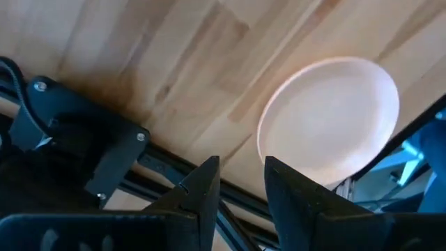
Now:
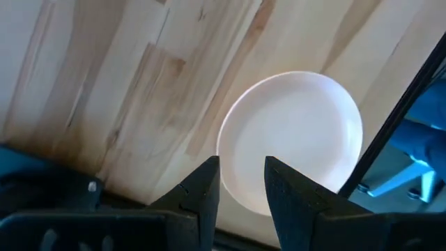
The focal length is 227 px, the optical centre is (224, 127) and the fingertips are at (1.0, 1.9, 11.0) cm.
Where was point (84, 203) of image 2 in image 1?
[130, 151]
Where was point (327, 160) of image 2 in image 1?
[350, 146]
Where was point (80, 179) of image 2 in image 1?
[127, 127]
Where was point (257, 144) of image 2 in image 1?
[294, 122]
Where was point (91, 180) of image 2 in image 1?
[140, 131]
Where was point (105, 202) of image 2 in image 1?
[147, 152]
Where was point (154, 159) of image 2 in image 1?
[197, 118]
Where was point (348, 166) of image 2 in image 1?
[368, 154]
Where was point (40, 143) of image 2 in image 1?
[92, 87]
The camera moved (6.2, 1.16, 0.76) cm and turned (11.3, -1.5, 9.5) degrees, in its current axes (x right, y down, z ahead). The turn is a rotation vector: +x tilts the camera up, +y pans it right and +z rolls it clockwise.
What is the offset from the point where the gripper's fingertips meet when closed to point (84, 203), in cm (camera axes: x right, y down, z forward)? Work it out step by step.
Same point in image 1: (130, 151)
Lens distortion: small
Corrected for the turn = (130, 151) rotated by (-11.3, 1.5, -9.5) degrees = (142, 213)
Disparity in x = 142 - 84 = 58 px
Pixels from centre = 142 - 224 = -82 px
Depth = (focal length * move right - pixels from centre * move ahead) / disparity = (227 * 6.2 - (-82) * 0.76) / 58 = (1407.4 - (-62.32)) / 58 = 1469.72 / 58 = 25.3 cm
Right of the camera ≈ -15.8 cm
Down from the camera ≈ 8.6 cm
Offset = (right, down, depth) - fingertips = (-15.8, 8.6, 25.3) - (1.0, 1.9, 11.0) = (-16.8, 6.7, 14.3) cm
Would the fingertips close on that exact spot? no
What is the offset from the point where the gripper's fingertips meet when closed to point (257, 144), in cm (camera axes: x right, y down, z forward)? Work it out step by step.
Same point in image 1: (294, 122)
Lens distortion: small
Corrected for the turn = (294, 122) rotated by (-11.3, 1.5, -9.5) degrees = (303, 155)
Disparity in x = 303 - 257 = 46 px
Pixels from centre = 303 - 224 = 79 px
Depth = (focal length * move right - pixels from centre * move ahead) / disparity = (227 * 6.2 - 79 * 0.76) / 46 = (1407.4 - 60.04) / 46 = 1347.36 / 46 = 29.3 cm
Right of the camera = (x - centre x) * depth / focal length = (257 - 224) * 29.3 / 227 = 4.3 cm
Down from the camera = (y - centre y) * depth / focal length = (144 - 127) * 29.3 / 227 = 2.2 cm
Offset = (right, down, depth) - fingertips = (4.3, 2.2, 29.3) - (1.0, 1.9, 11.0) = (3.3, 0.3, 18.3) cm
Would the fingertips close on that exact spot? no
